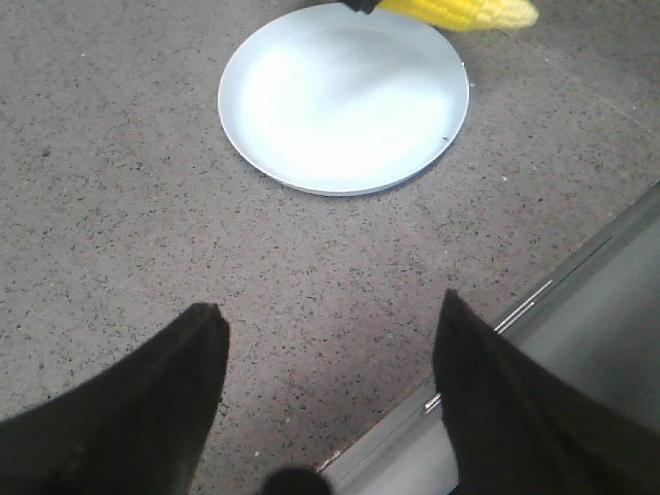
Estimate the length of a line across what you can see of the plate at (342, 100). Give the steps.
True span ≈ 18.1 cm
Opposite edges: (221, 82), (463, 119)
Span in the image = √((463 - 221)² + (119 - 82)²) = 245 px
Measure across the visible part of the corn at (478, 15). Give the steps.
True span ≈ 8.0 cm
Opposite edges: (408, 15), (537, 15)
Span in the image = 537 - 408 = 129 px
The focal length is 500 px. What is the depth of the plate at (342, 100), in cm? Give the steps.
Depth = focal length · true span / span in the image = 500 · 18.1 / 245 = 36.9 cm
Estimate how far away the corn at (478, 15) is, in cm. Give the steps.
Depth = focal length · true span / span in the image = 500 · 8.0 / 129 = 31.0 cm
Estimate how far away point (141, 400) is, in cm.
7.9
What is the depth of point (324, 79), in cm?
39.9
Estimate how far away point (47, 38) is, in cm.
44.7
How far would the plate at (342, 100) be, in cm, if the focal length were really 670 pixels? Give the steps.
Depth = focal length · true span / span in the image = 670 · 18.1 / 245 = 49.5 cm
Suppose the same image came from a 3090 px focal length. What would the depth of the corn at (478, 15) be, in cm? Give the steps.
Depth = focal length · true span / span in the image = 3090 · 8.0 / 129 = 191.6 cm
